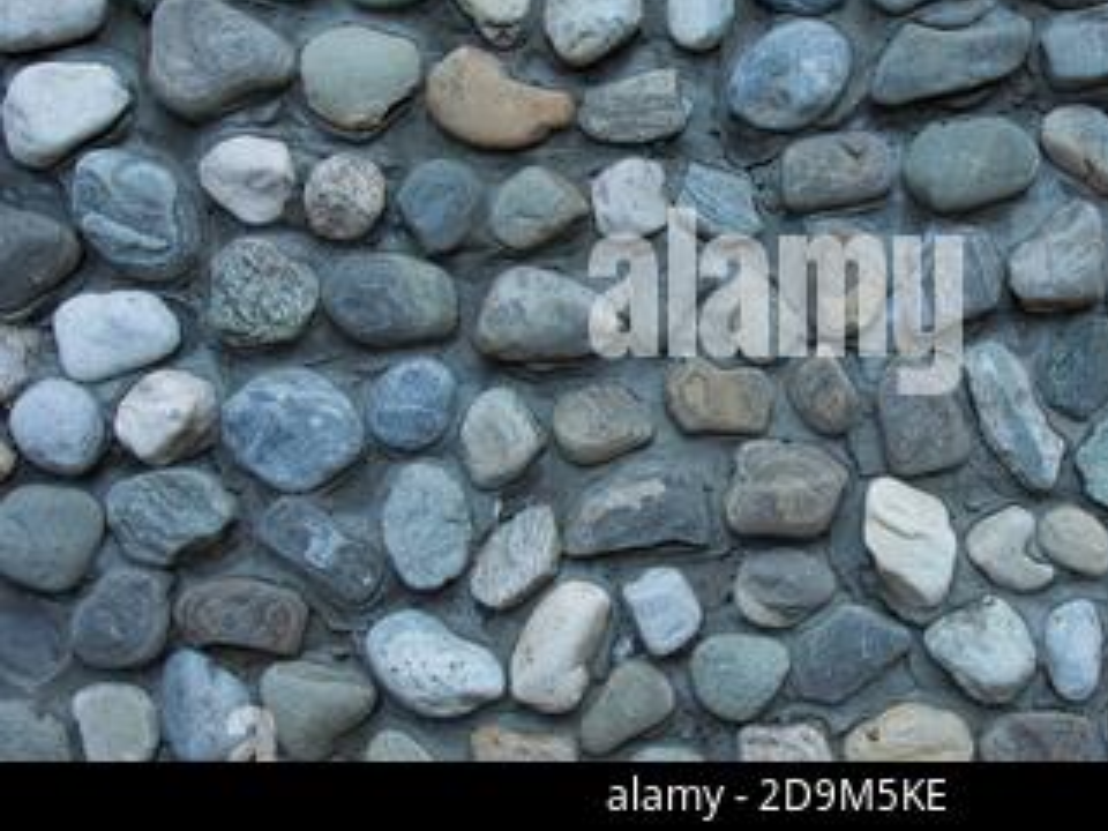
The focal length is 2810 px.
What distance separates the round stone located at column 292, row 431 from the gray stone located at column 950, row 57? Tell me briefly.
Just about 1.9 feet.
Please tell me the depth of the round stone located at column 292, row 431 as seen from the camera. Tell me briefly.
Estimated at 7.2 feet.
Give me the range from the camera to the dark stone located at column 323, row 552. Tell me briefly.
About 7.3 feet from the camera.
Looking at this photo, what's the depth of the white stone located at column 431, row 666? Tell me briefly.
Roughly 7.3 feet from the viewpoint.
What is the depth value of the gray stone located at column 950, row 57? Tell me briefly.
Looks like 7.2 feet.
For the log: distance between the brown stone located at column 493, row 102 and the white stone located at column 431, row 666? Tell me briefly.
Roughly 1.5 feet.
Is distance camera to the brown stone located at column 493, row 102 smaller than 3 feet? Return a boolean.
False
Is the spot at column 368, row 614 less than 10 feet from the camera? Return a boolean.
True
